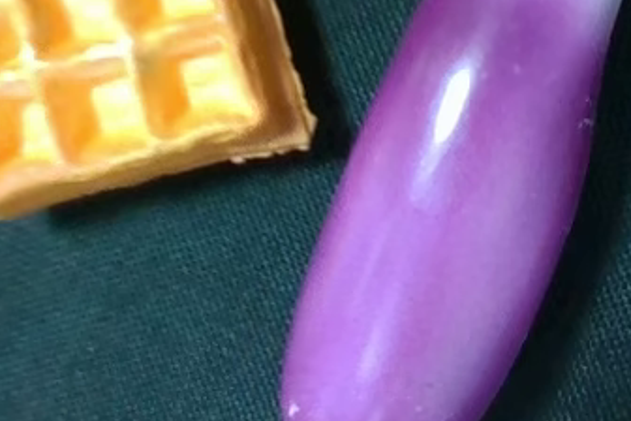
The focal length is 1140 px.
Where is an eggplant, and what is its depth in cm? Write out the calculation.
Pixel: (462, 185)
Endpoints: (412, 20), (597, 98)
Size in pixels = sqrt((597 - 412)^2 + (98 - 20)^2) = 201 px
Physical size ≈ 4.2 cm
Depth = focal length * physical size / size in pixels = 1140 * 4.2 / 201 = 23.8 cm
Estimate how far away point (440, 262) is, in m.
0.23
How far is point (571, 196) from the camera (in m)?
0.24
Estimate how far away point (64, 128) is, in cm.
26.2
